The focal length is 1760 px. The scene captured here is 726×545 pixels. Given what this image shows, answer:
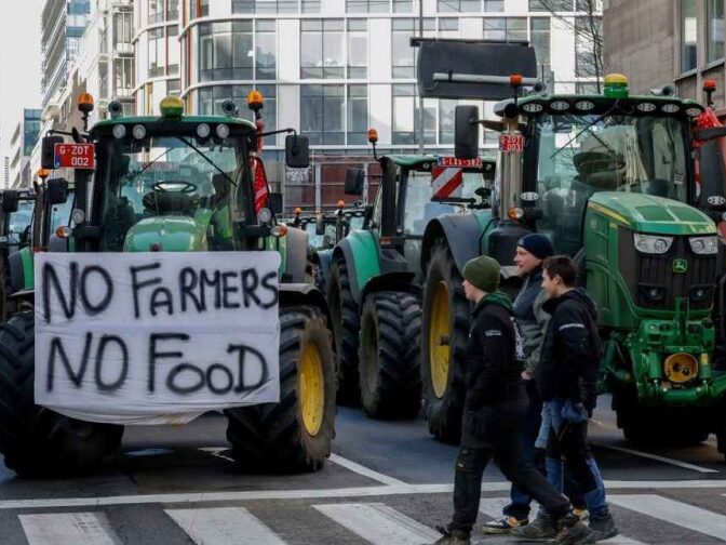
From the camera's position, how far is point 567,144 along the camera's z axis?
14.8 m

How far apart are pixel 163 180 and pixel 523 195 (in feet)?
9.85

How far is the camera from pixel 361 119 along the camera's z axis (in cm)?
7850

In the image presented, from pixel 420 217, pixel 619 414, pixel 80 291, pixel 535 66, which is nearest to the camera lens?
pixel 80 291

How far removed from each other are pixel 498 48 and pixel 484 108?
48032mm

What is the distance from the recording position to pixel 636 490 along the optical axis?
40.8 feet

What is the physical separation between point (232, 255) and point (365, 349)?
19.0 feet

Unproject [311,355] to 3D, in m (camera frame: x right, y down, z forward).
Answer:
(-0.40, 0.64, 13.70)

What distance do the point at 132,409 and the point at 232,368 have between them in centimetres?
78

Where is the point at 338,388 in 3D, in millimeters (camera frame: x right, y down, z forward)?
(-275, 1312, 19844)

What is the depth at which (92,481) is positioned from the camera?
12866 millimetres

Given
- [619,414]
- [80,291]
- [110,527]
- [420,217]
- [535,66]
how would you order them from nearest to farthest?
1. [110,527]
2. [80,291]
3. [619,414]
4. [420,217]
5. [535,66]

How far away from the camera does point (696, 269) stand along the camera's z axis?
13.4 meters

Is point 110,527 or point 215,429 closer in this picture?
point 110,527

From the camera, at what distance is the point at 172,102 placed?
14.8 metres

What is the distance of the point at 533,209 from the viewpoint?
578 inches

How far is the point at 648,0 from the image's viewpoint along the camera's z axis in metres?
39.3

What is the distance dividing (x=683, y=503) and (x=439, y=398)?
4.54 m

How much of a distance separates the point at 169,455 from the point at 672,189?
15.6 feet

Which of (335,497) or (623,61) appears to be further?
(623,61)

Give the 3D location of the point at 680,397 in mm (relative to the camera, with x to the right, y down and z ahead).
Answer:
(2363, 930, 13087)

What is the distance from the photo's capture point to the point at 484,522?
10907 mm

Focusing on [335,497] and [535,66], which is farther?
[535,66]
